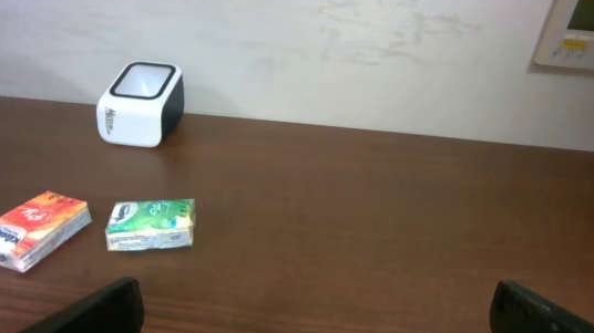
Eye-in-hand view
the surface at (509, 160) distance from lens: 563 millimeters
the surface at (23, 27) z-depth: 595 millimeters
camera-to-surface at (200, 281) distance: 314 millimeters
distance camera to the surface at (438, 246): 373 millimeters
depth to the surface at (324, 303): 300 millimeters
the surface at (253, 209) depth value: 408 millimeters
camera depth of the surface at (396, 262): 348 millimeters
